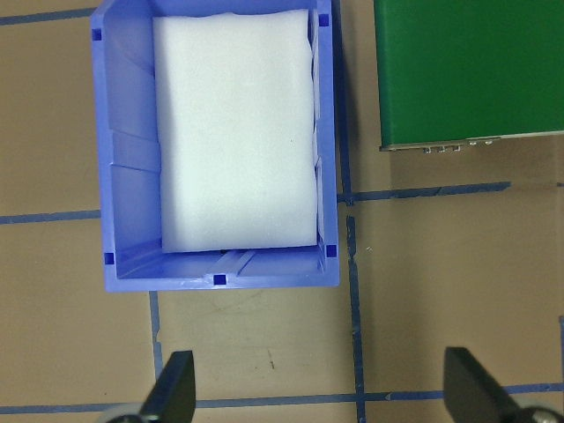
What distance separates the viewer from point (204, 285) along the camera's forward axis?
34.2 centimetres

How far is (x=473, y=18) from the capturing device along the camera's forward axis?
38.5 centimetres

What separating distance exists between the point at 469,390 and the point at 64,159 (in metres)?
0.494

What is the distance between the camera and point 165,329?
1.610 feet

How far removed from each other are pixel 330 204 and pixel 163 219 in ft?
0.672

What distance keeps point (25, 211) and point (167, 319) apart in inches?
8.45

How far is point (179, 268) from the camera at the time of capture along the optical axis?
38.6cm

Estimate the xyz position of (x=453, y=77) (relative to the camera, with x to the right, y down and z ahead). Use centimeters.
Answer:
(16.0, -12.8, 38.8)

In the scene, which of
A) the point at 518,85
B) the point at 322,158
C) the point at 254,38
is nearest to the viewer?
the point at 322,158

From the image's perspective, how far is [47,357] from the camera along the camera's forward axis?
0.502 meters

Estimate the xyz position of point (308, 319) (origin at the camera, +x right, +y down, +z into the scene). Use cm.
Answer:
(2.8, 12.7, 48.0)

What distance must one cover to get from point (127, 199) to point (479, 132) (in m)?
0.337

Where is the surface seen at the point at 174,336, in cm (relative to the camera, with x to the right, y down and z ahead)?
(-13.3, 15.0, 49.1)

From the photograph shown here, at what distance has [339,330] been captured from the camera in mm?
479

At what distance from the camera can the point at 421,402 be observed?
479 mm

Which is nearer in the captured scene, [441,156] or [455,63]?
[455,63]

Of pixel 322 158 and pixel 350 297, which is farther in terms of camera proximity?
pixel 350 297

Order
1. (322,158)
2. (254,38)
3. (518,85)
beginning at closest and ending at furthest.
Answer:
(322,158)
(518,85)
(254,38)

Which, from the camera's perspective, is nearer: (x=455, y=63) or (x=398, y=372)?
(x=455, y=63)

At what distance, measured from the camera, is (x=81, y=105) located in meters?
0.476

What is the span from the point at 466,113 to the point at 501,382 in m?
0.315

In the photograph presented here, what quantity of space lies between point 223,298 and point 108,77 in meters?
0.267

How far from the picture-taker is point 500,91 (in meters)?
0.386
